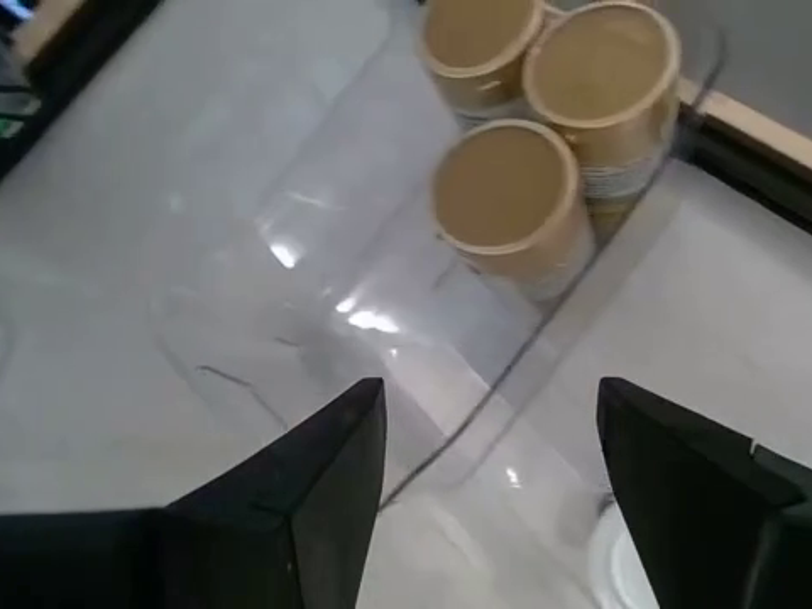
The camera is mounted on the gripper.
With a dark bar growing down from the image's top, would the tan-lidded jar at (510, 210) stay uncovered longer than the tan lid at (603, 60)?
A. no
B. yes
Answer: B
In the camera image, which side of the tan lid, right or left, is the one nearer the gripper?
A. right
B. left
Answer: B
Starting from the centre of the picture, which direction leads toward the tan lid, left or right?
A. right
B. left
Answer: A
